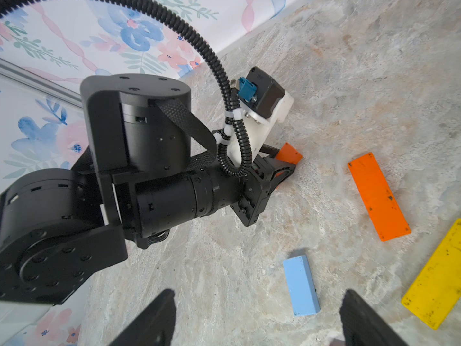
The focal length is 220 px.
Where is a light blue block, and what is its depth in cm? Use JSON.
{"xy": [300, 285], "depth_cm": 26.1}
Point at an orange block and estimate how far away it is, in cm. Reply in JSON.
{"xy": [390, 224], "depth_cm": 22.5}
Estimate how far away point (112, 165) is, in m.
0.150
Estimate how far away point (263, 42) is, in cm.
41.5
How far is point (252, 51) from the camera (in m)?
0.428
